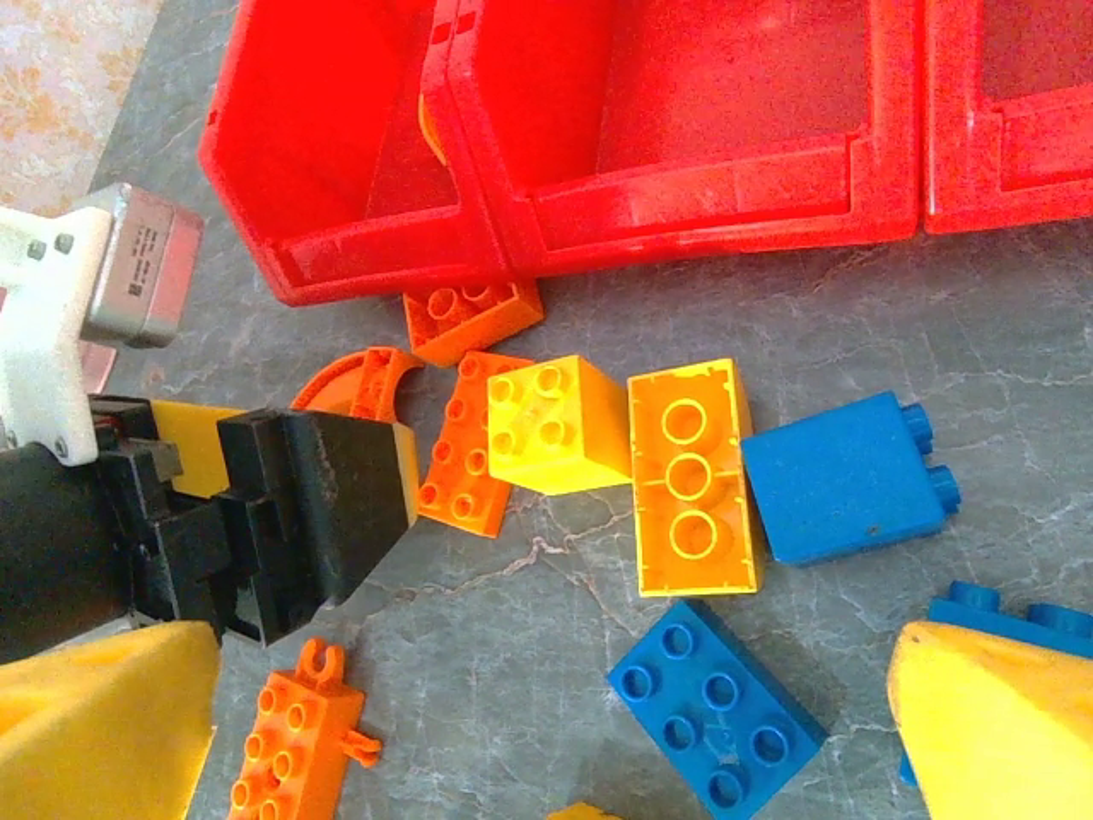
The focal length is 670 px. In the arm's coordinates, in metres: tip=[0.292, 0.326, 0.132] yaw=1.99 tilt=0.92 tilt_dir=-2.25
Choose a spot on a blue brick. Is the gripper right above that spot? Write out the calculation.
Blue brick: at (718, 709)
Going straight down, the gripper lands at: (750, 645)
Gap right in the image ≈ -0.006 m
Gap up in the image ≈ -0.015 m
Image right, in the arm's axes = (cos(yaw), sin(yaw)) = (cos(1.99), sin(1.99)) = (-0.407, 0.913)
Image up, in the arm's axes = (-sin(yaw), cos(yaw)) = (-0.913, -0.407)
Move = gap right × image right + gap up × image up = -0.006 × (-0.407, 0.913) + (-0.015) × (-0.913, -0.407) = (0.016, 0.001) m
Goal = tip + move = (0.292, 0.326) + (0.016, 0.001) = (0.308, 0.327) m
Length of the move = √(0.016² + 0.001²) = 0.016 m
Lined up (within 0.02 m)? 0.016 < 0.02, so yes
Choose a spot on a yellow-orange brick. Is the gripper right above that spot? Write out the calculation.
Yellow-orange brick: at (692, 479)
Going straight down, the gripper lands at: (750, 645)
Gap right in the image ≈ -0.010 m
Gap up in the image ≈ 0.045 m
Image right, in the arm's axes = (cos(yaw), sin(yaw)) = (cos(1.99), sin(1.99)) = (-0.407, 0.913)
Image up, in the arm's axes = (-sin(yaw), cos(yaw)) = (-0.913, -0.407)
Move = gap right × image right + gap up × image up = -0.010 × (-0.407, 0.913) + 0.045 × (-0.913, -0.407) = (-0.037, -0.027) m
Goal = tip + move = (0.292, 0.326) + (-0.037, -0.027) = (0.255, 0.299) m
Length of the move = √((-0.037)² + (-0.027)²) = 0.046 m
Lined up (within 0.02 m)? 0.046 ≥ 0.02, so no
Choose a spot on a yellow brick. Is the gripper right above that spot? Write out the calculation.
Yellow brick: at (555, 424)
Going straight down, the gripper lands at: (750, 645)
Gap right in the image ≈ -0.041 m
Gap up in the image ≈ 0.060 m
Image right, in the arm's axes = (cos(yaw), sin(yaw)) = (cos(1.99), sin(1.99)) = (-0.407, 0.913)
Image up, in the arm's axes = (-sin(yaw), cos(yaw)) = (-0.913, -0.407)
Move = gap right × image right + gap up × image up = -0.041 × (-0.407, 0.913) + 0.060 × (-0.913, -0.407) = (-0.038, -0.062) m
Goal = tip + move = (0.292, 0.326) + (-0.038, -0.062) = (0.254, 0.264) m
Length of the move = √((-0.038)² + (-0.062)²) = 0.073 m
Lined up (within 0.02 m)? 0.073 ≥ 0.02, so no
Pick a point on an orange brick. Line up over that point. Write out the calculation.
Orange brick: at (299, 735)
Going straight down, the gripper lands at: (750, 645)
Gap right in the image ≈ -0.155 m
Gap up in the image ≈ -0.032 m
Image right, in the arm's axes = (cos(yaw), sin(yaw)) = (cos(1.99), sin(1.99)) = (-0.407, 0.913)
Image up, in the arm's axes = (-sin(yaw), cos(yaw)) = (-0.913, -0.407)
Move = gap right × image right + gap up × image up = -0.155 × (-0.407, 0.913) + (-0.032) × (-0.913, -0.407) = (0.092, -0.128) m
Goal = tip + move = (0.292, 0.326) + (0.092, -0.128) = (0.384, 0.198) m
Length of the move = √(0.092² + (-0.128)²) = 0.158 m
Lined up before the move (within 0.02 m)? 0.158 ≥ 0.02, so no
